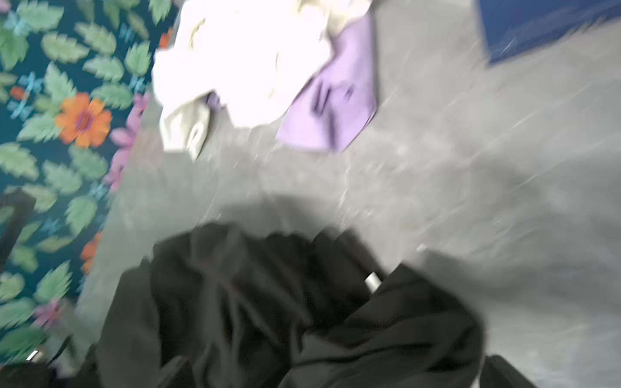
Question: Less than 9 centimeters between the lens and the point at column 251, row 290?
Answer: no

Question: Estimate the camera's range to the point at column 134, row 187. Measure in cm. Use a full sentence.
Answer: In camera coordinates, the point at column 134, row 187 has a depth of 61.3 centimeters.

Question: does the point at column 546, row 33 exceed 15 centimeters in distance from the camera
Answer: yes

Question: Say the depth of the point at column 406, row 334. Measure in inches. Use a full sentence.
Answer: Along the camera's viewing axis, the point at column 406, row 334 is 7.0 inches out.

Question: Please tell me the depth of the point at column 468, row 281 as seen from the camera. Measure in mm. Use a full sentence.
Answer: The point at column 468, row 281 appears at a camera distance of 215 millimeters.

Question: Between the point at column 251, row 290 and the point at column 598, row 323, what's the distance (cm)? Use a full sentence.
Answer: As the crow flies, the point at column 251, row 290 to the point at column 598, row 323 is 22.9 centimeters.

